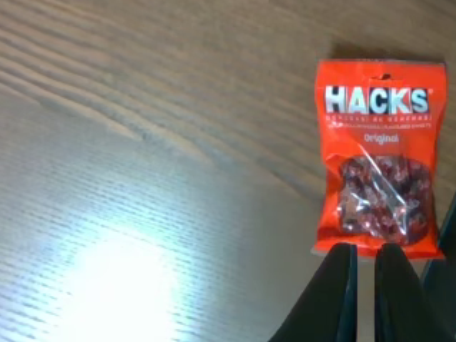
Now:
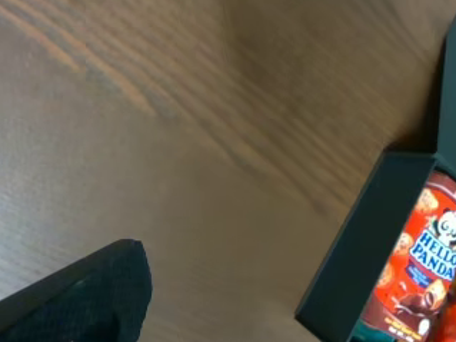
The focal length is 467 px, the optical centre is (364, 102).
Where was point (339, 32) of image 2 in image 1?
[393, 28]
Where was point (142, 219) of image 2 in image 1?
[221, 264]
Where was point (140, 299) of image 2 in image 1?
on the gripper
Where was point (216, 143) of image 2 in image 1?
[278, 179]
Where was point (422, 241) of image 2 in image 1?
out of view
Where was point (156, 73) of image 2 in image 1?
[205, 123]
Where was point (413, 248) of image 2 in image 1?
out of view
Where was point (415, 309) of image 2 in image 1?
out of view
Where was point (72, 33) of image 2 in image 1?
[122, 104]
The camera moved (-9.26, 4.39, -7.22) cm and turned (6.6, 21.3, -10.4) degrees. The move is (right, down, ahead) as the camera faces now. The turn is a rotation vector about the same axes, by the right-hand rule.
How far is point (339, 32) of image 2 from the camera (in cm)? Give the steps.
Same point in image 1: (393, 28)
Lens distortion: small
Without the rotation = (393, 28) rotated by (-6.6, -21.3, 10.4) degrees = (225, 71)
Parallax in x = 225 - 339 = -114 px
Pixels from centre = 225 - 364 = -139 px
Depth = (focal length · move right - pixels from centre · move ahead) / parallax = (467 · (-9.26) - (-139) · (-7.22)) / (-114) = (-4324.42 - 1003.58) / (-114) = -5328 / (-114) = 46.7 cm
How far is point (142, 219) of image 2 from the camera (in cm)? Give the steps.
Same point in image 1: (221, 264)
Lens distortion: small
Without the rotation = (221, 264) rotated by (-6.6, -21.3, 10.4) degrees = (-65, 319)
Parallax in x = -65 - 142 = -207 px
Pixels from centre = -65 - 364 = -429 px
Depth = (focal length · move right - pixels from centre · move ahead) / parallax = (467 · (-9.26) - (-429) · (-7.22)) / (-207) = (-4324.42 - 3097.38) / (-207) = -7421.8 / (-207) = 35.9 cm
